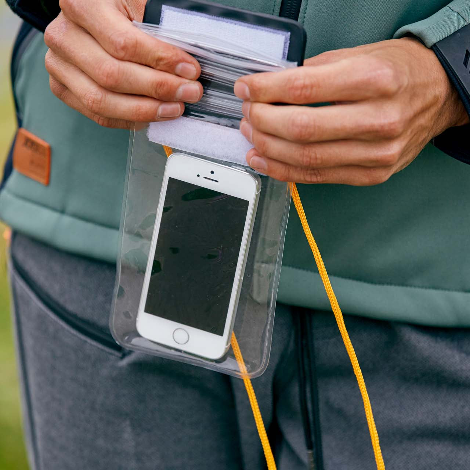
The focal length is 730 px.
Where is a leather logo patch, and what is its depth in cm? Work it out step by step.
Pixel: (32, 157)
Edges: (20, 129), (46, 185)
Span in pixels = sqrt((46 - 20)^2 + (185 - 129)^2) = 62 px
True span: about 4.8 cm
Depth = focal length * true span / span in pixels = 730 * 4.8 / 62 = 56.5 cm
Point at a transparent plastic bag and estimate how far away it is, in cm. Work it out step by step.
Pixel: (180, 227)
Edges: (194, 362), (208, 35)
Span in pixels = sqrt((208 - 194)^2 + (362 - 35)^2) = 327 px
True span: about 20.9 cm
Depth = focal length * true span / span in pixels = 730 * 20.9 / 327 = 46.7 cm
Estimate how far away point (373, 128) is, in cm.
39.4
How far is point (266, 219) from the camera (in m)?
0.460
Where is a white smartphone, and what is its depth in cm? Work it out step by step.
Pixel: (198, 256)
Edges: (183, 349), (212, 163)
Span in pixels = sqrt((212 - 183)^2 + (349 - 163)^2) = 188 px
True span: about 12.0 cm
Depth = focal length * true span / span in pixels = 730 * 12.0 / 188 = 46.6 cm
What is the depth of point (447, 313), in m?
0.490
